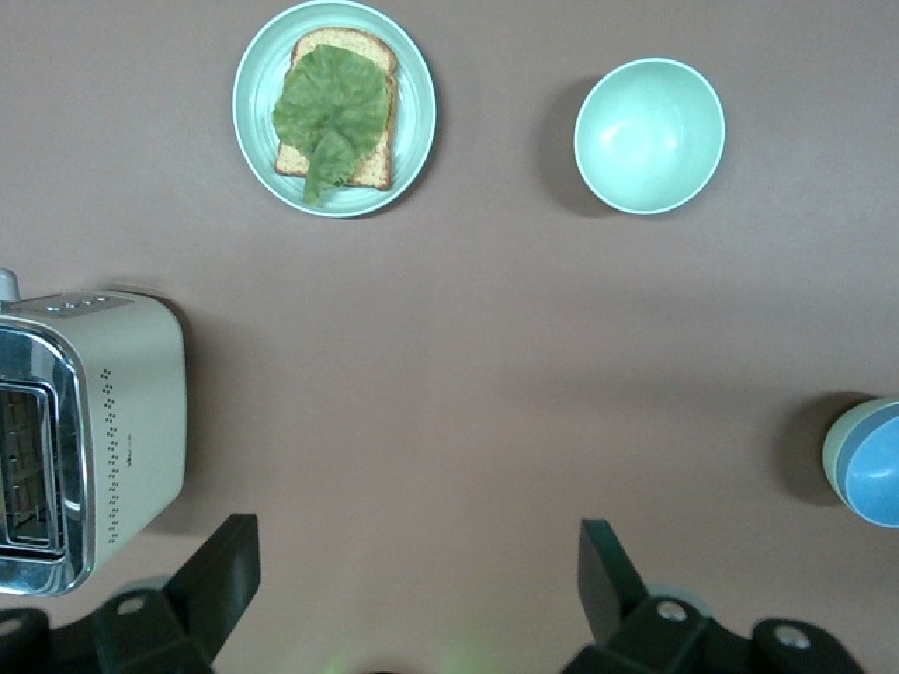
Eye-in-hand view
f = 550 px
Question: Would you say the bowl at pixel (x=651, y=120) is wider than 5.6 cm?
[A] Yes [B] No
Answer: [A] Yes

Question: which one closer to camera, the bowl at pixel (x=651, y=120) or the toaster?
[A] the toaster [B] the bowl
Answer: [A] the toaster

Question: Where along the depth axis is the green plate at pixel (x=263, y=66), counting from the camera?
[A] 25.8 cm [B] 221.7 cm [C] 52.9 cm [D] 108.3 cm
Answer: [C] 52.9 cm

Question: Between the green plate at pixel (x=263, y=66) and the bowl at pixel (x=651, y=120), what's the distance?
[A] 21.1 cm [B] 38.1 cm
Answer: [B] 38.1 cm

